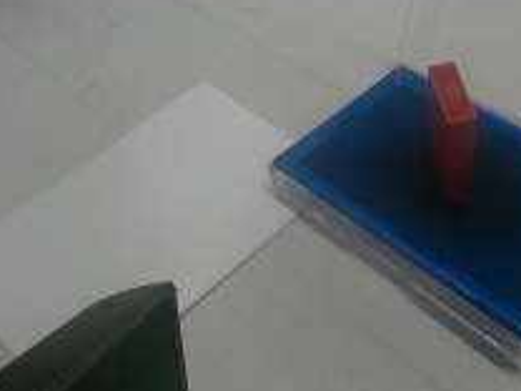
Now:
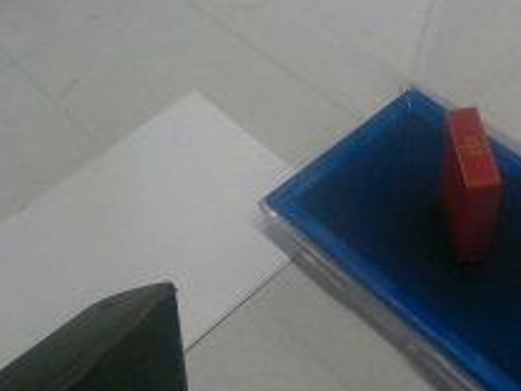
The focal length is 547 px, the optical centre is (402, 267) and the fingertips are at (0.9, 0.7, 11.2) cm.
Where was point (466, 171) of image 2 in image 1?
[447, 111]
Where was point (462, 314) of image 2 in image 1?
[452, 246]
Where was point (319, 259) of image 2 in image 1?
[324, 208]
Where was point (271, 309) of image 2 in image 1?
[281, 258]
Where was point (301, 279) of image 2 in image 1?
[307, 232]
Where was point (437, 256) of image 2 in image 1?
[427, 200]
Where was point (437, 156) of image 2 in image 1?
[423, 117]
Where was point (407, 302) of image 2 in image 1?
[403, 238]
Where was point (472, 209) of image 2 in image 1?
[454, 147]
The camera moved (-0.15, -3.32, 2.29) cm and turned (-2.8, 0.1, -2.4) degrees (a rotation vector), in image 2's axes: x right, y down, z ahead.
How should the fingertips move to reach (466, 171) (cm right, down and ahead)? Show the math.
Same point in image 1: (447, 111)
Lens distortion: small
With the camera's turn undone = (447, 111) rotated by (2.8, -0.1, 2.4) degrees = (454, 84)
Disparity in y = 84 - 171 = -87 px
Pixels from centre = 84 - 267 = -183 px
Depth = (focal length * move down - pixels from centre * move ahead) / disparity = (547 * (-3.32) - (-183) * 2.29) / (-87) = (-1816.04 - (-419.07)) / (-87) = -1396.97 / (-87) = 16.1 cm
Right of the camera = (x - centre x) * depth / focal length = (466 - 402) * 16.1 / 547 = 1.9 cm
Down from the camera = (y - centre y) * depth / focal length = (171 - 267) * 16.1 / 547 = -2.8 cm
From the fingertips = (right, down, depth) - fingertips = (1.9, -2.8, 16.1) - (0.9, 0.7, 11.2) = (1.0, -3.5, 4.9) cm
Is that point where the fingertips would close? no
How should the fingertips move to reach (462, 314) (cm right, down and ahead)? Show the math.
Same point in image 1: (452, 246)
Lens distortion: small
With the camera's turn undone = (452, 246) rotated by (2.8, -0.1, 2.4) degrees = (453, 221)
Disparity in y = 221 - 314 = -93 px
Pixels from centre = 221 - 267 = -46 px
Depth = (focal length * move down - pixels from centre * move ahead) / disparity = (547 * (-3.32) - (-46) * 2.29) / (-93) = (-1816.04 - (-105.34)) / (-93) = -1710.7 / (-93) = 18.4 cm
Right of the camera = (x - centre x) * depth / focal length = (462 - 402) * 18.4 / 547 = 2.0 cm
Down from the camera = (y - centre y) * depth / focal length = (314 - 267) * 18.4 / 547 = 1.6 cm
From the fingertips = (right, down, depth) - fingertips = (2.0, 1.6, 18.4) - (0.9, 0.7, 11.2) = (1.1, 0.9, 7.2) cm
Is that point where the fingertips would close? no
